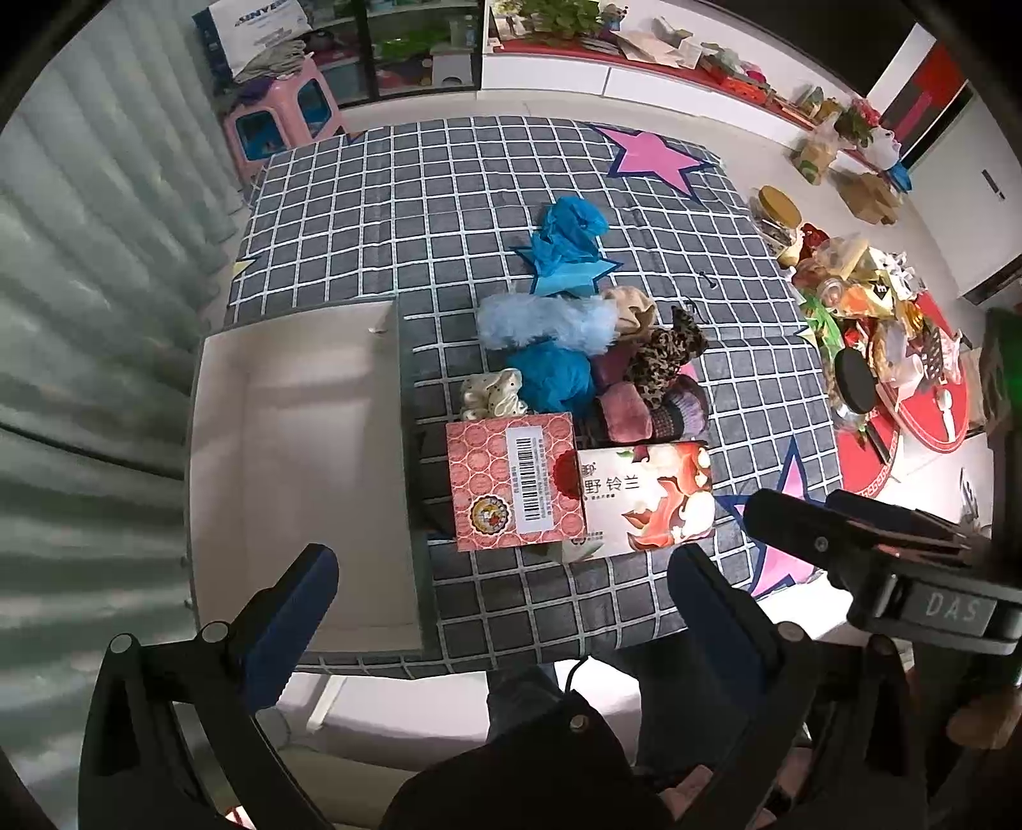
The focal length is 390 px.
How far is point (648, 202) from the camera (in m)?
0.468
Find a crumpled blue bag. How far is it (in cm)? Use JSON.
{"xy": [569, 233], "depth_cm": 41.7}
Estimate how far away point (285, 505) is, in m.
0.342
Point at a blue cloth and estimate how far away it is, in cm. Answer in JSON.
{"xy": [553, 377], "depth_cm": 34.2}
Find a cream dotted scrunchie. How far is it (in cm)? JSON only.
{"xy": [492, 393], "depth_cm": 33.7}
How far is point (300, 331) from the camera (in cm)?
32.2
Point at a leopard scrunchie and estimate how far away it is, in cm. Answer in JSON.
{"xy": [668, 348], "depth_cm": 31.7}
